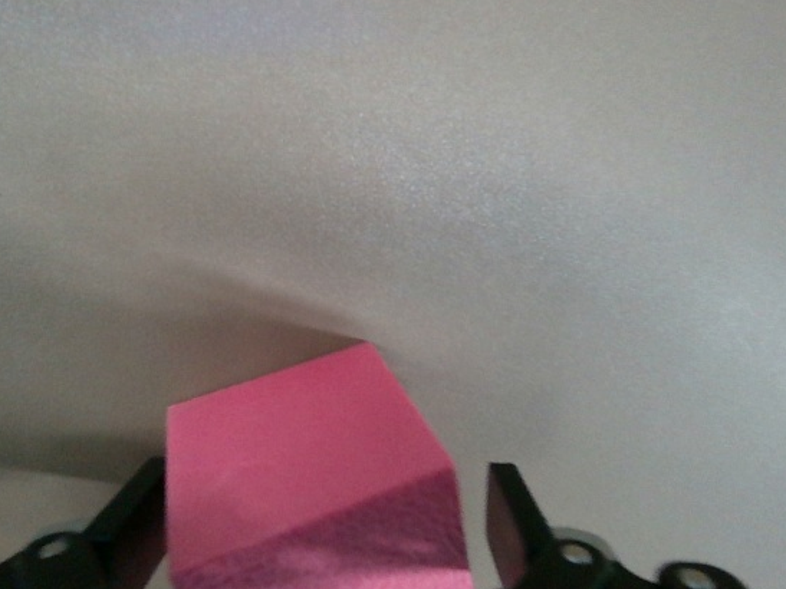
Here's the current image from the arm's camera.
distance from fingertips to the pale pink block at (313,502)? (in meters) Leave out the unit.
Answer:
0.054
